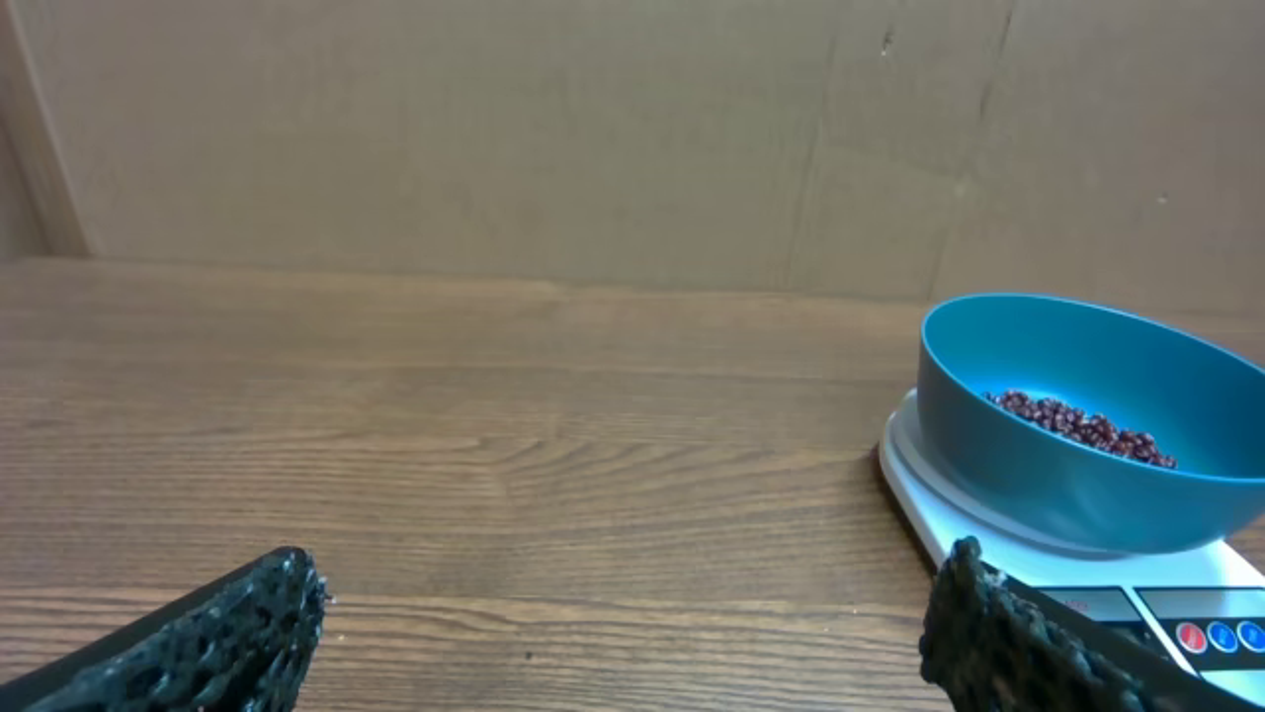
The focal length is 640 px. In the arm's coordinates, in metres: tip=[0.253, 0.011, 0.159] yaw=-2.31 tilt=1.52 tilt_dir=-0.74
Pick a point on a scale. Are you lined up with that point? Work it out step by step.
Scale: at (1179, 600)
Spot straight below the gripper: below the picture
Gap right in the picture ≈ 0.261 m
Gap up in the picture ≈ 0.134 m
Picture right, in the arm's axes = (cos(yaw), sin(yaw)) = (cos(-2.31), sin(-2.31)) = (-0.674, -0.739)
Picture up, in the arm's axes = (-sin(yaw), cos(yaw)) = (0.739, -0.674)
Move = gap right · picture right + gap up · picture up = 0.261 · (-0.674, -0.739) + 0.134 · (0.739, -0.674) = (-0.077, -0.283) m
Goal = tip + move = (0.253, 0.011) + (-0.077, -0.283) = (0.176, -0.272) m
Distance to move = √((-0.077)² + (-0.283)²) = 0.293 m
Lined up (within 0.02 m)? 0.293 ≥ 0.02, so no
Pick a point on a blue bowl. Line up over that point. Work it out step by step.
Blue bowl: at (1064, 349)
Spot straight below the gripper: below the picture
Gap right in the picture ≈ 0.265 m
Gap up in the picture ≈ 0.270 m
Picture right, in the arm's axes = (cos(yaw), sin(yaw)) = (cos(-2.31), sin(-2.31)) = (-0.674, -0.739)
Picture up, in the arm's axes = (-sin(yaw), cos(yaw)) = (0.739, -0.674)
Move = gap right · picture right + gap up · picture up = 0.265 · (-0.674, -0.739) + 0.270 · (0.739, -0.674) = (0.021, -0.378) m
Goal = tip + move = (0.253, 0.011) + (0.021, -0.378) = (0.274, -0.367) m
Distance to move = √(0.021² + (-0.378)²) = 0.379 m
Lined up before the move (within 0.02 m)? 0.379 ≥ 0.02, so no
